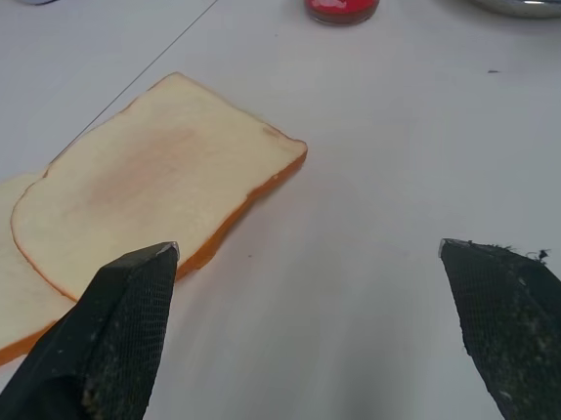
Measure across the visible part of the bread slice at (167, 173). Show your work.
True span ≈ 14.6 cm
Endpoints: (57, 287), (231, 107)
Span in the image = √((231 - 57)² + (287 - 107)²) = 250 px
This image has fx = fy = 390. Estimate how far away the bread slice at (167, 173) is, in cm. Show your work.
Depth = focal length × true span / span in the image = 390 × 14.6 / 250 = 22.8 cm
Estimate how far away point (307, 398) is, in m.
0.168
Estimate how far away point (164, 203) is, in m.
0.215
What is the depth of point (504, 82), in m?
0.252
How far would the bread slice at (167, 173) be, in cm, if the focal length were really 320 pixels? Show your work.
Depth = focal length × true span / span in the image = 320 × 14.6 / 250 = 18.7 cm
